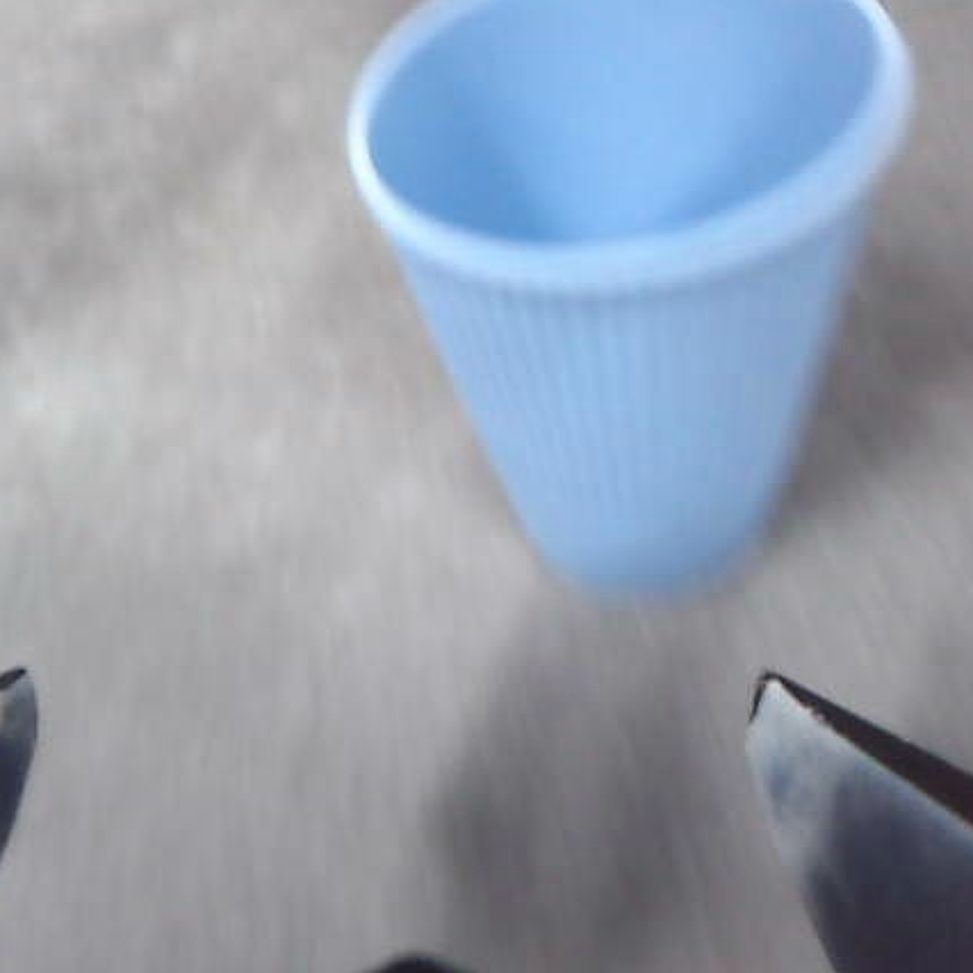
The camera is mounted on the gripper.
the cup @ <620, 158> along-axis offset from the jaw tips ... 0.103 meters.
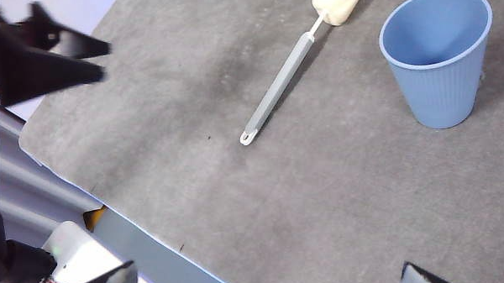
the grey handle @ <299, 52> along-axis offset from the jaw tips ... 0.407 meters.
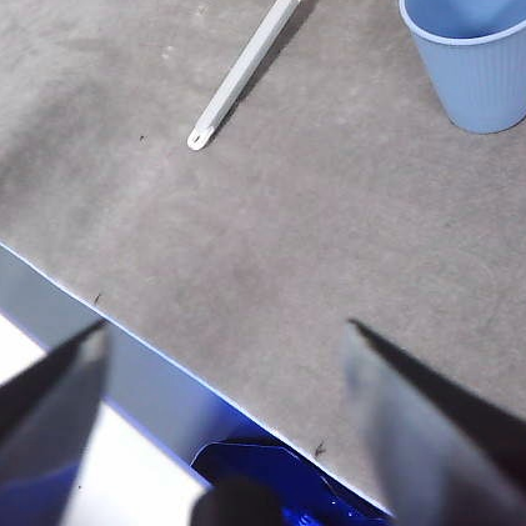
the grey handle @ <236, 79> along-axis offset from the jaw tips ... 0.389 meters.
